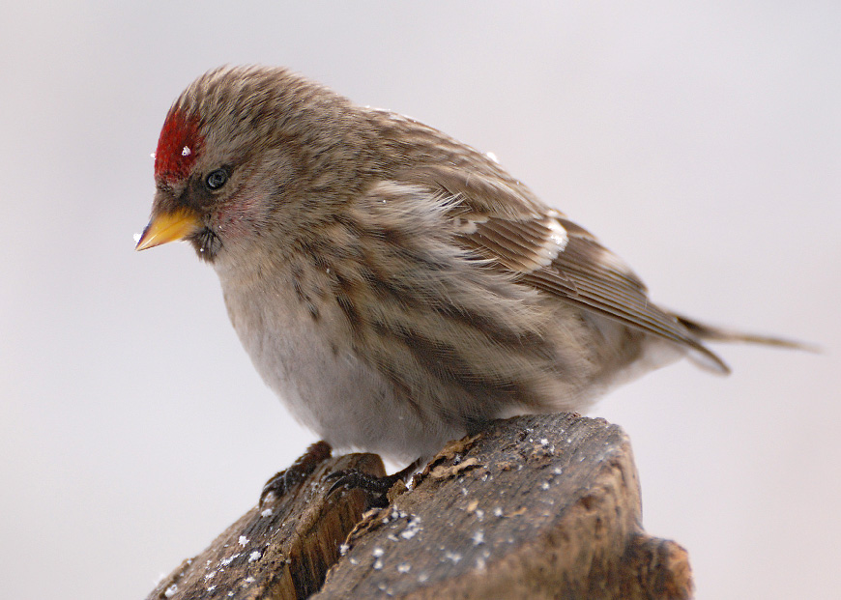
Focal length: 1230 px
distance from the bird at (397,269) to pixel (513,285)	1 in
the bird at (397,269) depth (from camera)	8 in
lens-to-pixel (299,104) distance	9 in
